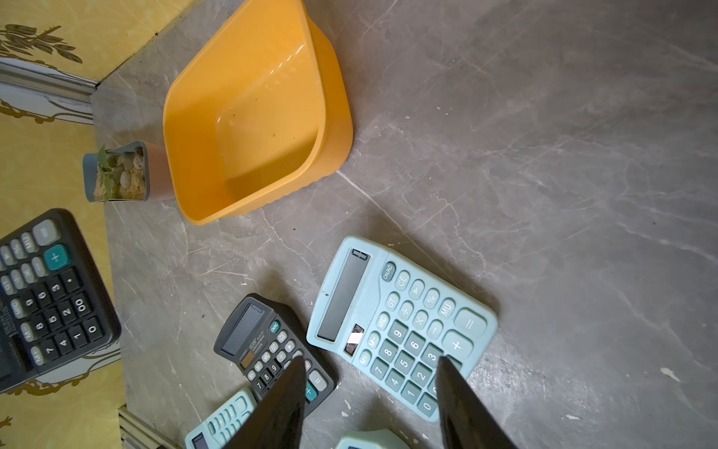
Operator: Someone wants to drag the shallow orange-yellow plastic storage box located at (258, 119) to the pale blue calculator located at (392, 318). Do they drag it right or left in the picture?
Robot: right
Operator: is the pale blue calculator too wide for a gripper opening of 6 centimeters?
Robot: Yes.
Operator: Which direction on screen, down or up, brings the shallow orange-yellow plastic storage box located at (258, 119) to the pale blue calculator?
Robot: down
